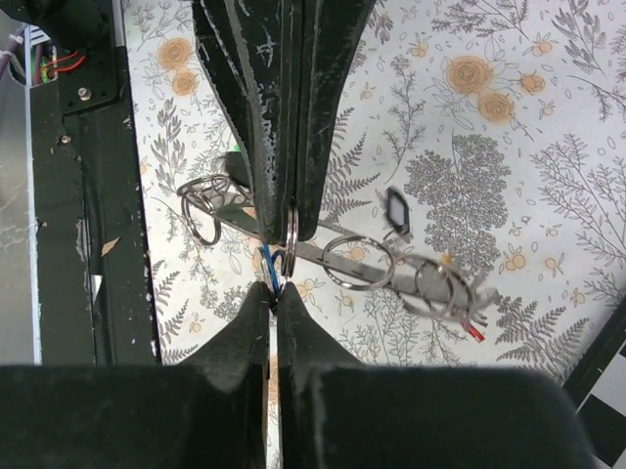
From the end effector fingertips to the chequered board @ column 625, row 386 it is 30.5cm.
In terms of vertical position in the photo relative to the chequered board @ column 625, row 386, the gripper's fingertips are further up.
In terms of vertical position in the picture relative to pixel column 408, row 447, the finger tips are further up.
